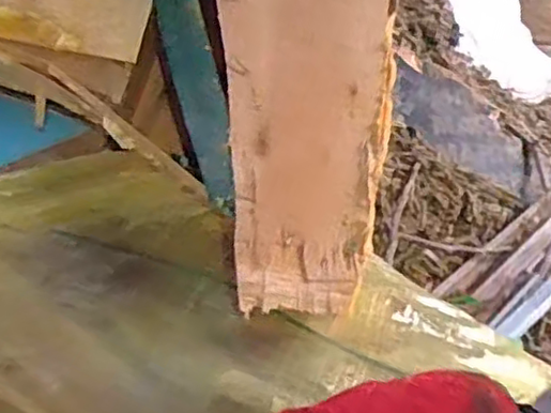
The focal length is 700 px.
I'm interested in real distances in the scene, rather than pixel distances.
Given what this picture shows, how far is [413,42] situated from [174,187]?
0.55m

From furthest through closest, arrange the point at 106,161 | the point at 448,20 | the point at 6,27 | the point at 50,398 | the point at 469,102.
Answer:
the point at 448,20 > the point at 469,102 > the point at 106,161 > the point at 6,27 > the point at 50,398

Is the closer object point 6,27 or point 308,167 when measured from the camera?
point 308,167

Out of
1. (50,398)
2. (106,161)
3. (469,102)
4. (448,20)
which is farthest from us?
(448,20)

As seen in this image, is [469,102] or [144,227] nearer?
[144,227]

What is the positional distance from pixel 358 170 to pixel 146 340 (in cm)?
26.6

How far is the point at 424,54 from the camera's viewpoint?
3.881 ft

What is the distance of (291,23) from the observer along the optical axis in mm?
723

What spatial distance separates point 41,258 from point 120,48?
9.24 inches

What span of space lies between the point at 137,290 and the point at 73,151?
26.5 centimetres

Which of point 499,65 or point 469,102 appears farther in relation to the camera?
point 499,65

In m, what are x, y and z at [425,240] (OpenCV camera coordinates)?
(0.211, 0.046, 0.990)

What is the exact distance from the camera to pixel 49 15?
77.8 cm

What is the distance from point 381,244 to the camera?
95.5 cm

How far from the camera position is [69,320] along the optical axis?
2.334 feet

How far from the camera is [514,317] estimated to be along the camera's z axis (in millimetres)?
928

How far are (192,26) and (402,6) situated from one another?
55.4 cm

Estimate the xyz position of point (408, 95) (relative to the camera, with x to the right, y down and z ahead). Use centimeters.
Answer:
(20.9, -17.4, 108.1)

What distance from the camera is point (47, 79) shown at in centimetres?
82.0

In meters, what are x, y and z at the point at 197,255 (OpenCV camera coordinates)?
(-0.082, 0.049, 0.773)

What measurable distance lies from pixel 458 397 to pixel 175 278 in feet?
1.62

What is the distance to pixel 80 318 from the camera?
71.6 centimetres

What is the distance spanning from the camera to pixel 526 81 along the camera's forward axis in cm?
132.9
